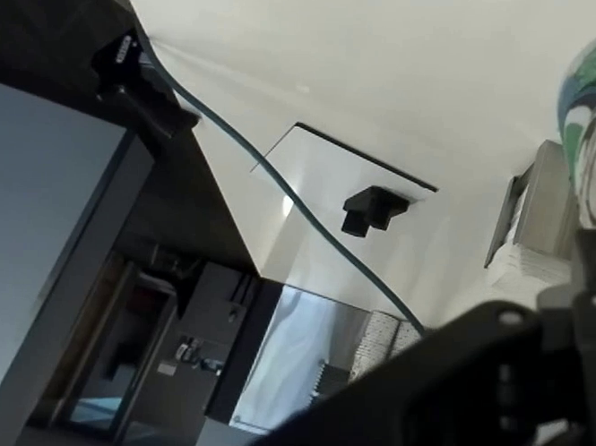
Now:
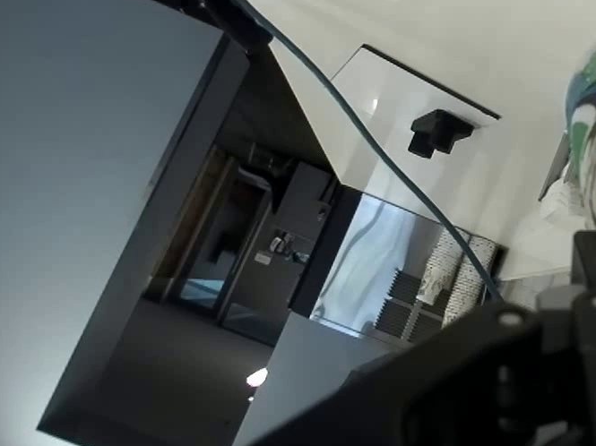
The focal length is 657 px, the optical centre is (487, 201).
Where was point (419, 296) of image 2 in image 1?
hidden
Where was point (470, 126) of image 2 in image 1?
[406, 201]
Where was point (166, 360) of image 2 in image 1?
out of view
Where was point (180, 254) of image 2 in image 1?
[71, 372]
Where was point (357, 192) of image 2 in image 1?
[277, 285]
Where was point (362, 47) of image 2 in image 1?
[296, 126]
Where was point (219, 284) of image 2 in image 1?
[116, 402]
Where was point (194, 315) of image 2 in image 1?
[86, 439]
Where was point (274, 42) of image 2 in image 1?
[201, 123]
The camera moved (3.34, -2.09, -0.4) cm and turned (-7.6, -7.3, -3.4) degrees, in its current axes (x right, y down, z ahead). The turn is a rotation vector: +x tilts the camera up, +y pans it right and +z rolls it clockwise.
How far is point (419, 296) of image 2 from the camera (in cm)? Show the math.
In image 1: hidden, so can't triangulate
Depth by eye ≈ 220.3 cm
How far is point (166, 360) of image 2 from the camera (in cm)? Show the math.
In image 1: out of view, so can't triangulate
Depth by eye ≈ 529.0 cm
